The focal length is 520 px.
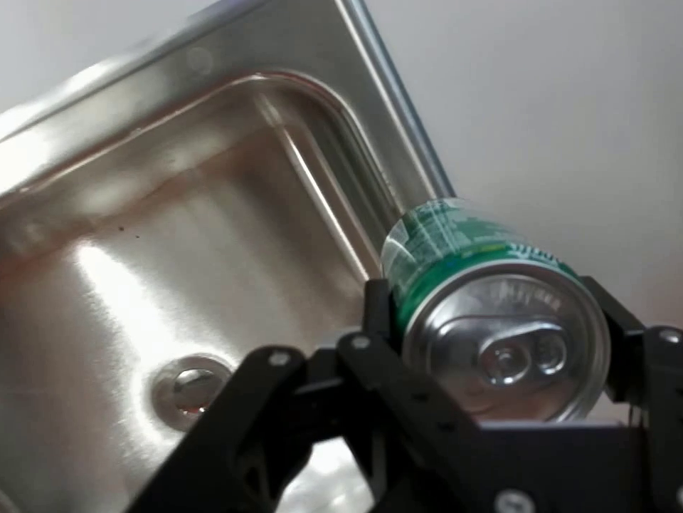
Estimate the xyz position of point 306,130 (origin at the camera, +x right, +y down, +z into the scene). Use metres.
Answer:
(-0.018, -0.067, 0.280)

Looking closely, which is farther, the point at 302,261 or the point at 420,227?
the point at 302,261

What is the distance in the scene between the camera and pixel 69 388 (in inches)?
12.34

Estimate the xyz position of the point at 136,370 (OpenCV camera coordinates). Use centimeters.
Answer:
(-11.8, 6.6, 31.3)

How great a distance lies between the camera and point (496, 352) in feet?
0.450

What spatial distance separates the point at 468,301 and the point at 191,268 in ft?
0.655

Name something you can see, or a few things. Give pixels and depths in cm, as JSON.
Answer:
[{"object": "drain", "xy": [192, 392], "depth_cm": 31.8}]

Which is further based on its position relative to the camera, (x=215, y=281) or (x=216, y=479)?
(x=215, y=281)

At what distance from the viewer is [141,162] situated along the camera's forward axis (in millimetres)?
281

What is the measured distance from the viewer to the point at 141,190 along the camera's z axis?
0.286m

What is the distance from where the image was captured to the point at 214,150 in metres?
0.281

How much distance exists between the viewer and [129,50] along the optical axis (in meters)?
0.264

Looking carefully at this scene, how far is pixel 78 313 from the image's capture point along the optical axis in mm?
302

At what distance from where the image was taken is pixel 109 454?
326 millimetres

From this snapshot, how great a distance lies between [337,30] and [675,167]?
212mm

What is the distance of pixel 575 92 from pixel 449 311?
20.7 cm

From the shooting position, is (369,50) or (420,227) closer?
(420,227)

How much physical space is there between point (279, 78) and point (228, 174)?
2.24 inches
